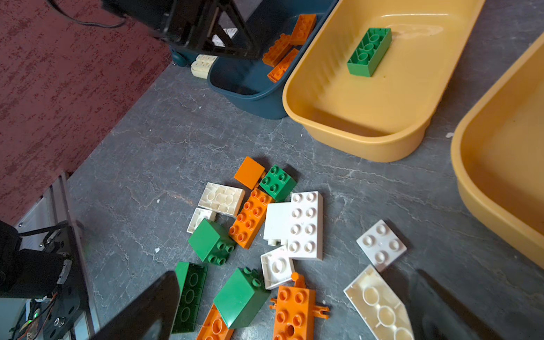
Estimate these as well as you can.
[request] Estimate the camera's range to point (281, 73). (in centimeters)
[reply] The depth is 37.5 centimeters.
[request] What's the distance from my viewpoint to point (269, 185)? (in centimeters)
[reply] 29.1 centimeters from the camera.
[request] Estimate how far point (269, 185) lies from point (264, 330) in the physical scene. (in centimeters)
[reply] roughly 13.8 centimeters
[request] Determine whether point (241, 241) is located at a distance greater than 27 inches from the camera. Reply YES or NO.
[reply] NO
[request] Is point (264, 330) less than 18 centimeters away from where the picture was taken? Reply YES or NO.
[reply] NO
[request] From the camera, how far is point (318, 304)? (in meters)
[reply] Depth: 0.229 meters.
